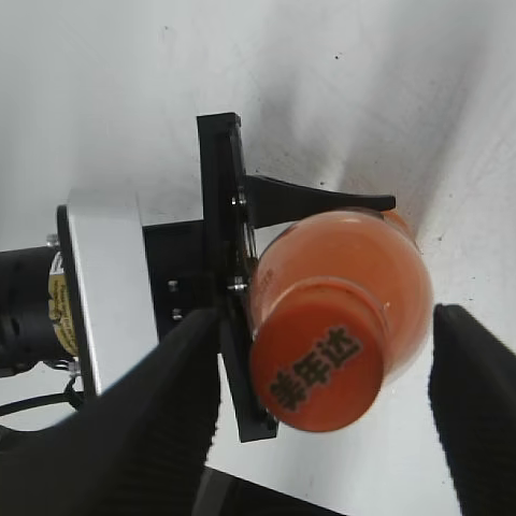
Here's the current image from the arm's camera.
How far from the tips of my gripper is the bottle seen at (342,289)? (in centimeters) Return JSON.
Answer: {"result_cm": 1.4}
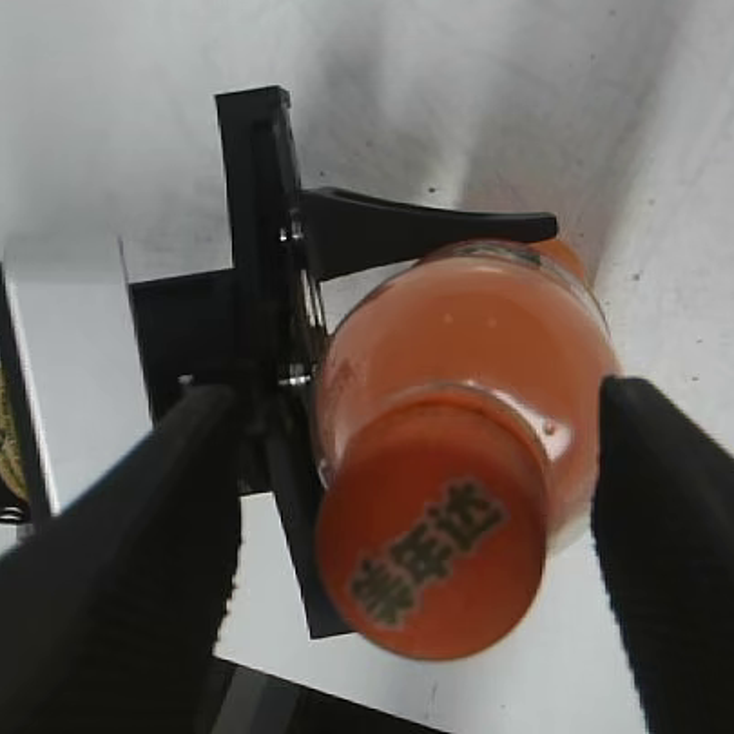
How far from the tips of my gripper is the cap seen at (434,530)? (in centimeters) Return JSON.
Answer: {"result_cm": 1.4}
